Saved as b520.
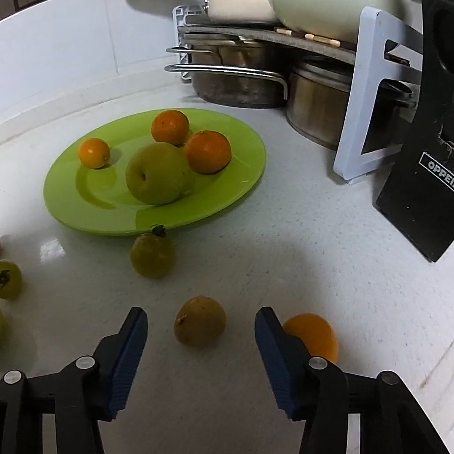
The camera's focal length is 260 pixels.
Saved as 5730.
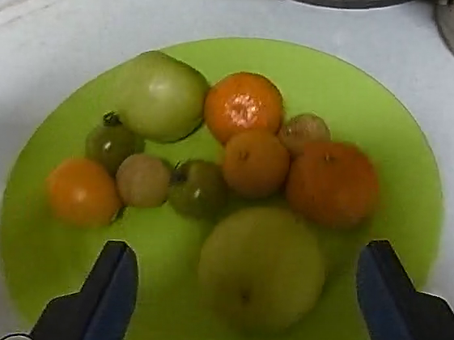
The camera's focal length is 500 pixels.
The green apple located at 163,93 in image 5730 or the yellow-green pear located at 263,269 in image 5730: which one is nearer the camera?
the yellow-green pear
